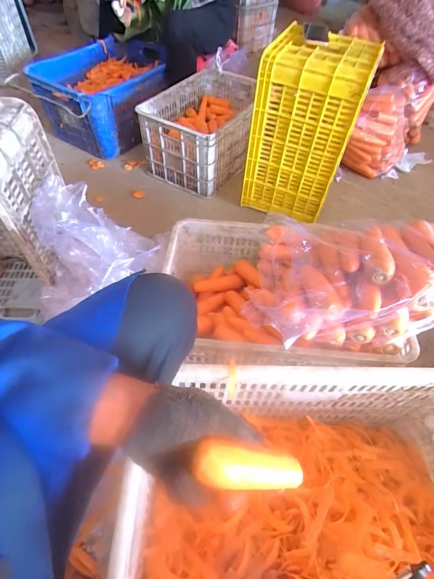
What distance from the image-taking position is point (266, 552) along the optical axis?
1.707ft

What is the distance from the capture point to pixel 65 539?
0.312m

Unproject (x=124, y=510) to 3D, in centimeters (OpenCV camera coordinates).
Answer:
(-11.7, 28.1, 40.9)

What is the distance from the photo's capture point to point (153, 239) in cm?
87.2

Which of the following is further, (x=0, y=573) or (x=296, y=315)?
(x=296, y=315)

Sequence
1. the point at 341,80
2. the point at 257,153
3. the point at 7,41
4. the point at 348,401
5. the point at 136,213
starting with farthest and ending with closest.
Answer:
the point at 7,41, the point at 136,213, the point at 257,153, the point at 341,80, the point at 348,401

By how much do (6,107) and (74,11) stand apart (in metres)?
1.799

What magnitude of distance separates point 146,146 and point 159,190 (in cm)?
17.4

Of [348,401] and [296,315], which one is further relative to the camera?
[348,401]

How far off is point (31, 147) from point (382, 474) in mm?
1025

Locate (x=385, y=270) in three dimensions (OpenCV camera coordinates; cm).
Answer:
(29.3, -3.4, 56.0)

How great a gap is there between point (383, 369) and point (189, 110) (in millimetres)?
1349

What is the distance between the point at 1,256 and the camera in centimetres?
103.8

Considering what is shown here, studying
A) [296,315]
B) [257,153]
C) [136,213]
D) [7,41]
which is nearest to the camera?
[296,315]

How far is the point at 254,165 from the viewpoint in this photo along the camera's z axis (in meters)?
1.133

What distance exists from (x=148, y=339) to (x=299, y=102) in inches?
33.94

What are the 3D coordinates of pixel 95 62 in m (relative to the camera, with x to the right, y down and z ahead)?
(-0.547, -1.018, 1.448)

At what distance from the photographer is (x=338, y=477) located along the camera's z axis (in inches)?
24.93

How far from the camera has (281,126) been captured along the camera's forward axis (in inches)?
39.48

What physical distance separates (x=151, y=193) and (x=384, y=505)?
4.053 feet

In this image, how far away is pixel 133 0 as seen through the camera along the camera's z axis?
4.437ft

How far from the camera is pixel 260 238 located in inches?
31.49

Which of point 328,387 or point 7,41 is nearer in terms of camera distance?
point 328,387
